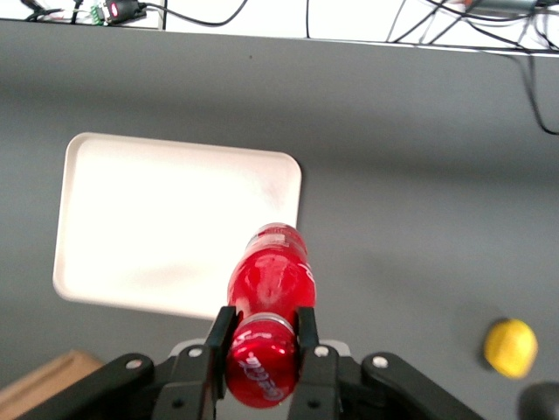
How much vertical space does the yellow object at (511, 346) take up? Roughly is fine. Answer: 4 centimeters
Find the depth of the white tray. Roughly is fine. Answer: 53 centimeters
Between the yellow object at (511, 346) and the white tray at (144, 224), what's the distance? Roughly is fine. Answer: 58 centimeters
